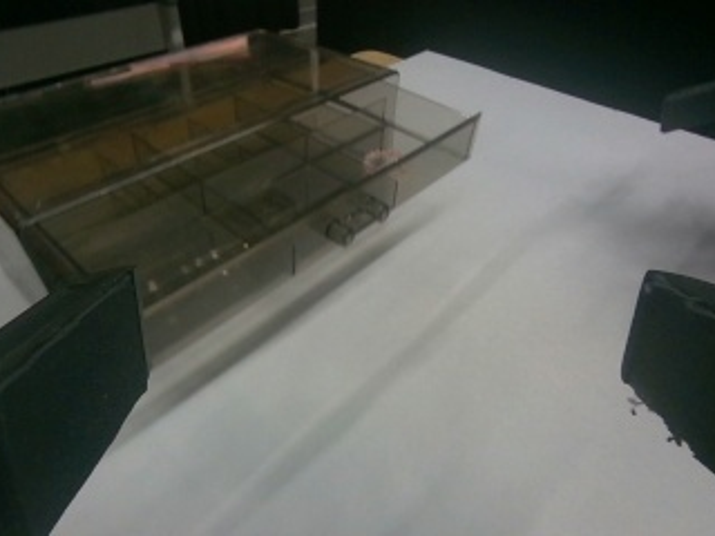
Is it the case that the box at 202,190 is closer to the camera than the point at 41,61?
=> yes
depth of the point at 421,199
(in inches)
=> 15.5
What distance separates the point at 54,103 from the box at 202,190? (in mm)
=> 113
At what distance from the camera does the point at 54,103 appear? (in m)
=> 0.268
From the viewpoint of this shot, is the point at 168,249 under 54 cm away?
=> yes
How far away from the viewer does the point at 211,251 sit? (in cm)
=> 26.0
